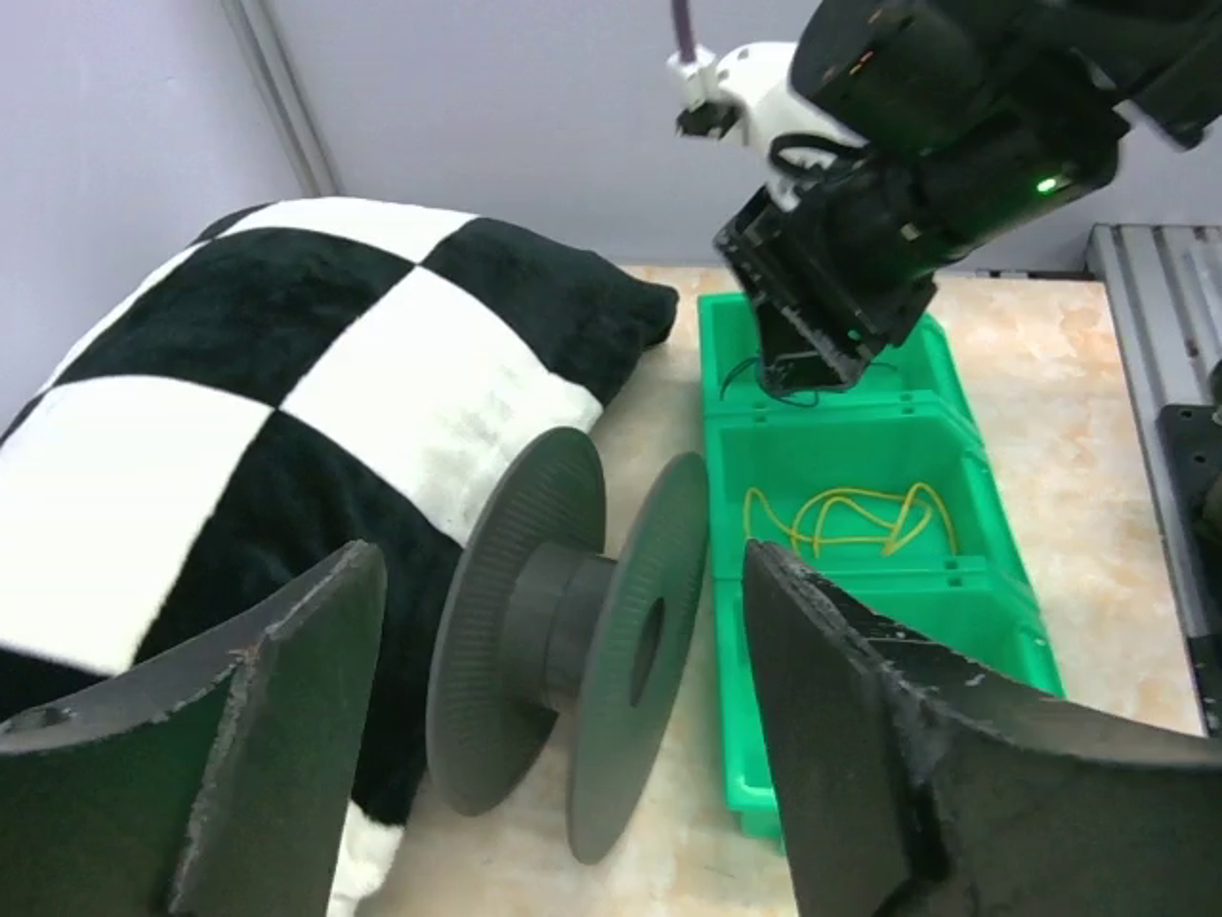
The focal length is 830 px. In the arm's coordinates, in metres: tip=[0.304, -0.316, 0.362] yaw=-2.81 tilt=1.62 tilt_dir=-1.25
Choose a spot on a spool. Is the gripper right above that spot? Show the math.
Spool: pixel (569, 621)
Spot straight below the gripper: below the image
Error right in the image ≈ -0.040 m
Error up in the image ≈ 0.118 m
Image right, in the arm's axes = (cos(yaw), sin(yaw)) = (cos(-2.81), sin(-2.81)) = (-0.946, -0.326)
Image up, in the arm's axes = (-sin(yaw), cos(yaw)) = (0.326, -0.946)
Move = error right * image right + error up * image up = -0.040 * (-0.946, -0.326) + 0.118 * (0.326, -0.946) = (0.076, -0.099) m
New position = tip + move = (0.304, -0.316) + (0.076, -0.099) = (0.380, -0.415) m
Distance to move = sqrt(0.076^2 + (-0.099)^2) = 0.125 m
Lined up (within 0.02 m)? 0.125 >= 0.02, so no
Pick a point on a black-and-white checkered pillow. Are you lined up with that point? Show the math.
Black-and-white checkered pillow: pixel (294, 409)
Spot straight below the gripper: below the image
Error right in the image ≈ -0.169 m
Error up in the image ≈ 0.218 m
Image right, in the arm's axes = (cos(yaw), sin(yaw)) = (cos(-2.81), sin(-2.81)) = (-0.946, -0.326)
Image up, in the arm's axes = (-sin(yaw), cos(yaw)) = (0.326, -0.946)
Move = error right * image right + error up * image up = -0.169 * (-0.946, -0.326) + 0.218 * (0.326, -0.946) = (0.231, -0.151) m
New position = tip + move = (0.304, -0.316) + (0.231, -0.151) = (0.535, -0.467) m
Distance to move = sqrt(0.231^2 + (-0.151)^2) = 0.276 m
Lined up (within 0.02 m)? 0.276 >= 0.02, so no
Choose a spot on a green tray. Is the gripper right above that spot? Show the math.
Green tray: pixel (884, 434)
Spot straight below the gripper: below the image
Error right in the image ≈ 0.146 m
Error up in the image ≈ 0.273 m
Image right, in the arm's axes = (cos(yaw), sin(yaw)) = (cos(-2.81), sin(-2.81)) = (-0.946, -0.326)
Image up, in the arm's axes = (-sin(yaw), cos(yaw)) = (0.326, -0.946)
Move = error right * image right + error up * image up = 0.146 * (-0.946, -0.326) + 0.273 * (0.326, -0.946) = (-0.049, -0.306) m
New position = tip + move = (0.304, -0.316) + (-0.049, -0.306) = (0.255, -0.622) m
Distance to move = sqrt((-0.049)^2 + (-0.306)^2) = 0.310 m
Lined up (within 0.02 m)? 0.310 >= 0.02, so no
